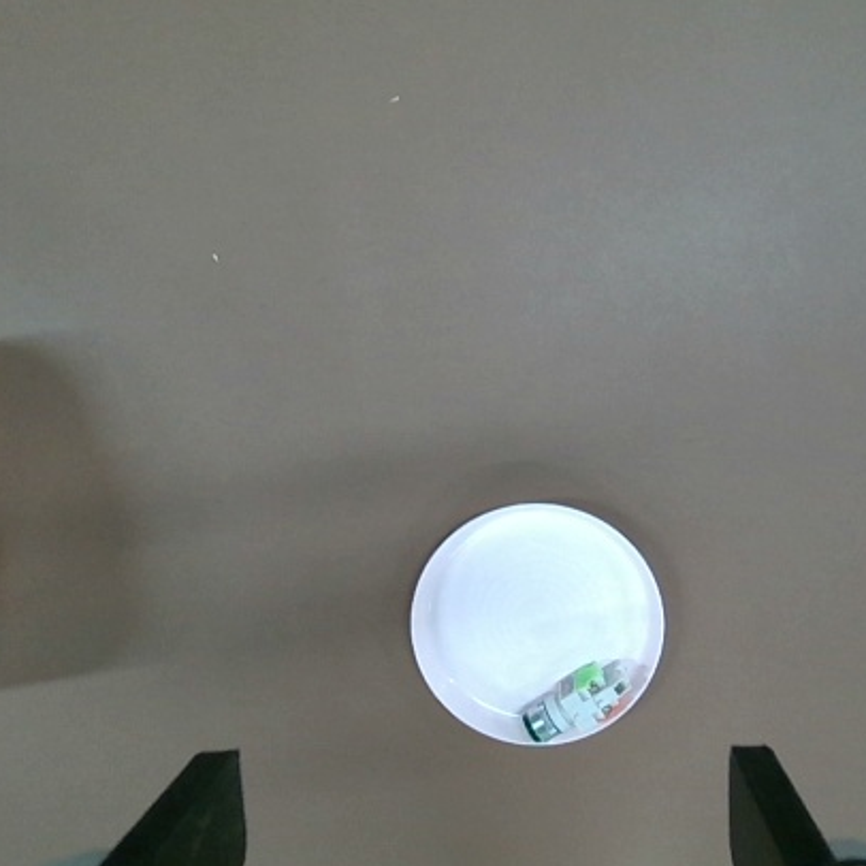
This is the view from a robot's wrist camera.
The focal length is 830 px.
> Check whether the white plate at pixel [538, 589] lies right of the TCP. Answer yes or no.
Yes
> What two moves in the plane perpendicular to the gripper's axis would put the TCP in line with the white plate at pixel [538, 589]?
Right by 1.4 centimetres; down by 8.4 centimetres
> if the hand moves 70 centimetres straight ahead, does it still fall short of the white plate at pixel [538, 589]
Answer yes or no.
No
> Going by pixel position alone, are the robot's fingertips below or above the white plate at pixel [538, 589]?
Below
